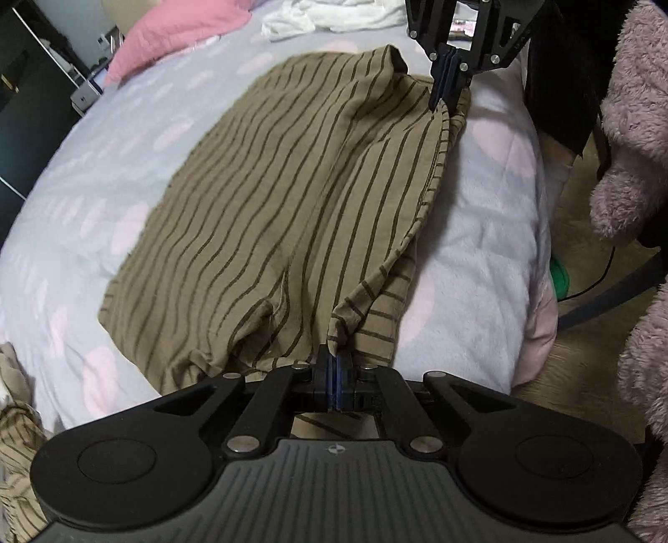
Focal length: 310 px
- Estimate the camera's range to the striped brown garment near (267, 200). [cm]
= 18.6
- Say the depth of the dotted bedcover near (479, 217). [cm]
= 17.2
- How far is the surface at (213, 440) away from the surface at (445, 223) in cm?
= 16.1
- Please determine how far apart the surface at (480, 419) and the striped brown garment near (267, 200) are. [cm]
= 16.7
